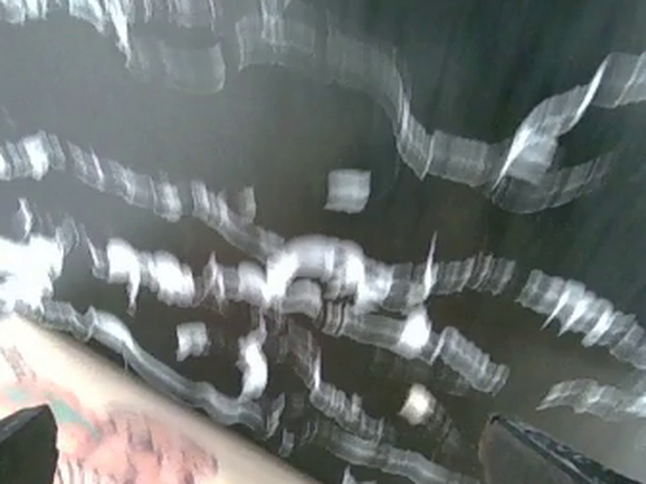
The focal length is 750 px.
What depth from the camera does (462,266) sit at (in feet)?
0.57

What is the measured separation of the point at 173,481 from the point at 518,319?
0.10 m

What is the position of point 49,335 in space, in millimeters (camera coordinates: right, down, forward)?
(-88, 30, 235)

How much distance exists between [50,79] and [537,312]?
0.447 ft

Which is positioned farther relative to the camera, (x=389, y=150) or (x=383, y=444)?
(x=383, y=444)

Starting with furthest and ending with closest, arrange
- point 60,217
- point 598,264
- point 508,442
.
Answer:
point 60,217, point 598,264, point 508,442

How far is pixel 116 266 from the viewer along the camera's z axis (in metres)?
0.21

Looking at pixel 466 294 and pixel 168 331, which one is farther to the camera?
pixel 168 331

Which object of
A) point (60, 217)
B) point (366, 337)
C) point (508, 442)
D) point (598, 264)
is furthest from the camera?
point (60, 217)

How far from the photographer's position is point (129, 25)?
185mm

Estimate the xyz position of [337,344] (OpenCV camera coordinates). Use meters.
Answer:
(0.004, 0.027, 0.196)

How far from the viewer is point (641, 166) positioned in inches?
6.06

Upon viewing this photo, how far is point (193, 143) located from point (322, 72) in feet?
0.13

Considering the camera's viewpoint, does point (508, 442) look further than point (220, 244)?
No

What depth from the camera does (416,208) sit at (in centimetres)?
17.5

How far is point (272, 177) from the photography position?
0.19 metres

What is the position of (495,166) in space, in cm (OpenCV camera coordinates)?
(3.6, -1.6, 16.5)

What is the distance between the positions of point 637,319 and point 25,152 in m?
0.17

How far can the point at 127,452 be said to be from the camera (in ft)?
0.65

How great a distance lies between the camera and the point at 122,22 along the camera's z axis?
7.29 inches

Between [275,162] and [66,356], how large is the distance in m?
0.10

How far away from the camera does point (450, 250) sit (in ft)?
0.57
